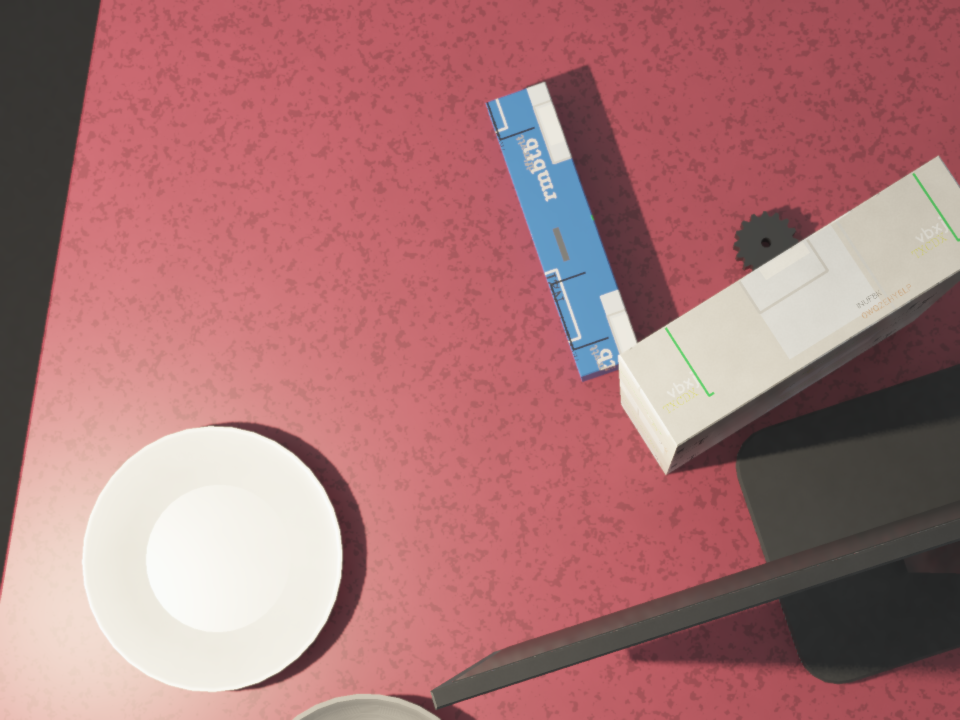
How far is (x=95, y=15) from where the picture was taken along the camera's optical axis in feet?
6.29

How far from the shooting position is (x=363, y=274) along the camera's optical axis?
4.042 ft

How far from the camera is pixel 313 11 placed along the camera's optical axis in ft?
4.12

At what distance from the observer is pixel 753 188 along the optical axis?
1.22 metres

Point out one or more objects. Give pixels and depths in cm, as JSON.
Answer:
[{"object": "gear", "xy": [761, 234], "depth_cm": 119.8}]

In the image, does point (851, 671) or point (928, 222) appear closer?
point (928, 222)

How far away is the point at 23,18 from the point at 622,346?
99.9 cm

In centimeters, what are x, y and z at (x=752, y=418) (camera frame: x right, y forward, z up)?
(17.0, 115.4, -3.7)

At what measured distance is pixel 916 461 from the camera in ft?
3.87

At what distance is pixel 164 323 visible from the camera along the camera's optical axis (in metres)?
1.24

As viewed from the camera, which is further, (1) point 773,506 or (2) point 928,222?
(1) point 773,506

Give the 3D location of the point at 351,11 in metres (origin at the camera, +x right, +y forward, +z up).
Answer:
(-0.087, 1.253, 0.237)

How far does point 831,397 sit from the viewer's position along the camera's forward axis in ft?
3.93

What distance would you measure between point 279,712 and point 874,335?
18.01 inches

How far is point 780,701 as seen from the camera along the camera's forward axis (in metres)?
1.18

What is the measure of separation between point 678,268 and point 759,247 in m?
0.06

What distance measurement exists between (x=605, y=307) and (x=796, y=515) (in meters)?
0.18

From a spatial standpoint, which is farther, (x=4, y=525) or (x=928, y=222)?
(x=4, y=525)
